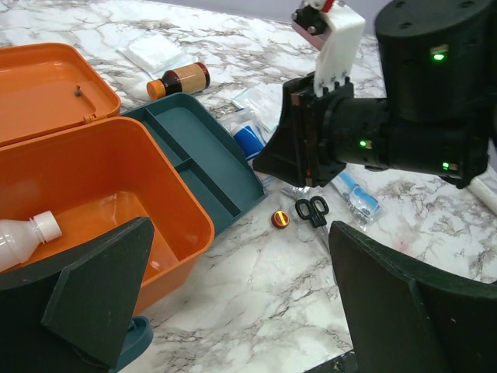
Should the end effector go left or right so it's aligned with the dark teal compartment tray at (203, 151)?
The dark teal compartment tray at (203, 151)? left.
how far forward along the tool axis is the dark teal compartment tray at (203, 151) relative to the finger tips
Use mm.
Close to 257 mm.
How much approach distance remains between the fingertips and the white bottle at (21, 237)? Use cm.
Close to 6.7 cm.
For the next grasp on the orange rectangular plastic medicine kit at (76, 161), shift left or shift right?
Left for the orange rectangular plastic medicine kit at (76, 161).
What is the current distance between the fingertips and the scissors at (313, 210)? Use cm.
The scissors at (313, 210) is 32.6 cm away.
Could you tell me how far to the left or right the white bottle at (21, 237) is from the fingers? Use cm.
From here, 21.0 cm to the left.
